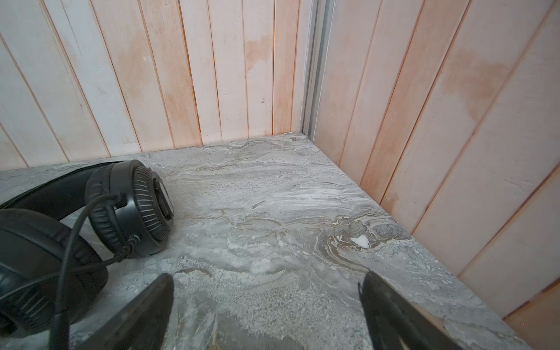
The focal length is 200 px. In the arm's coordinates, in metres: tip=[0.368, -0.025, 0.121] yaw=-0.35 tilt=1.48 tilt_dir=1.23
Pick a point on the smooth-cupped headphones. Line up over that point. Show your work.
Smooth-cupped headphones: at (131, 221)
Going straight down, the gripper lands: below the image
Gap right in the image ≈ -0.119 m
Gap up in the image ≈ 0.074 m
Image right, in the arm's axes = (cos(yaw), sin(yaw)) = (cos(-0.35), sin(-0.35)) = (0.939, -0.343)
Image up, in the arm's axes = (-sin(yaw), cos(yaw)) = (0.343, 0.939)
Move = gap right × image right + gap up × image up = -0.119 × (0.939, -0.343) + 0.074 × (0.343, 0.939) = (-0.086, 0.110) m
Target = tip + move = (0.368, -0.025) + (-0.086, 0.110) = (0.282, 0.085) m
Length of the move = √((-0.086)² + 0.110²) = 0.140 m
Lined up before moving (within 0.02 m)? 0.140 ≥ 0.02, so no
